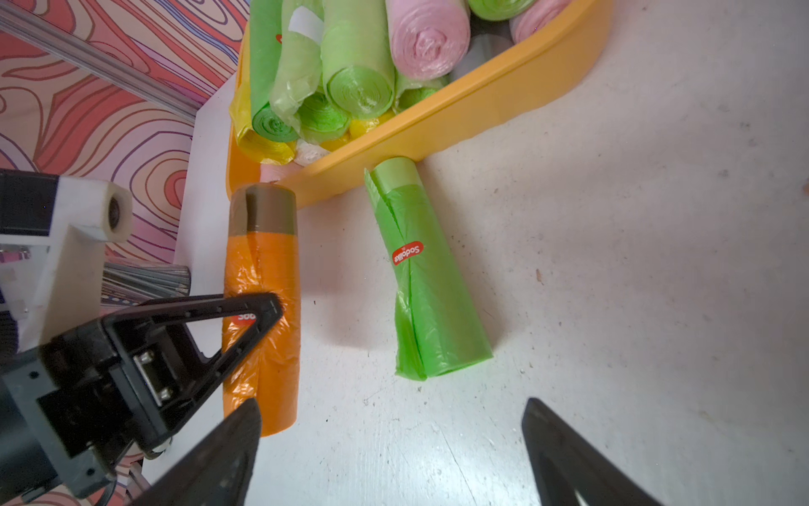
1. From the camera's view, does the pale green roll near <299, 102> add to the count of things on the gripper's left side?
Yes
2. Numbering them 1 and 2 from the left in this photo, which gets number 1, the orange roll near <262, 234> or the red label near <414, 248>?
The orange roll
